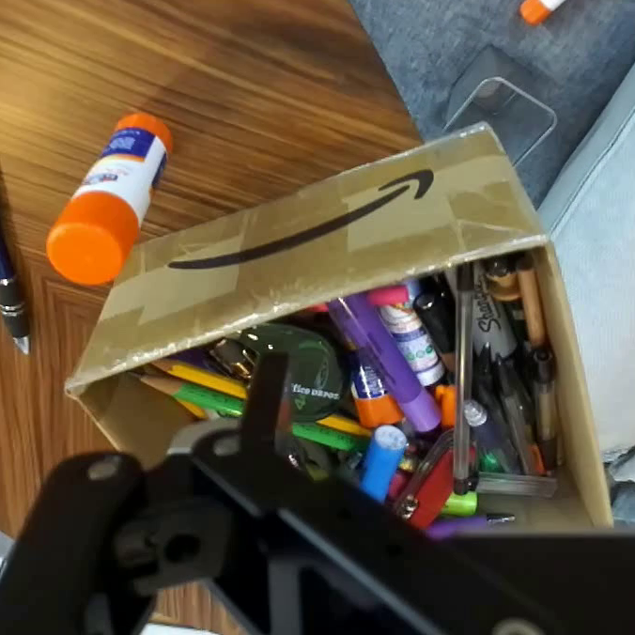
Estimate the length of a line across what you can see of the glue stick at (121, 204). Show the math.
Actual size ≈ 2.6 cm
Edge pixels: (83, 180), (143, 218)
Size in pixels = √((143 - 83)² + (218 - 180)²) = 71 px
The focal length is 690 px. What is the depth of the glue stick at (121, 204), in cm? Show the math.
Distance from the camera = focal length · actual size / size in pixels = 690 · 2.6 / 71 = 25.3 cm
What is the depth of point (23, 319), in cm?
37.6
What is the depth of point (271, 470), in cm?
10.8
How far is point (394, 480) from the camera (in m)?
0.397
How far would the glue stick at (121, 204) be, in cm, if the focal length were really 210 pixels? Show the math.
Distance from the camera = focal length · actual size / size in pixels = 210 · 2.6 / 71 = 7.7 cm
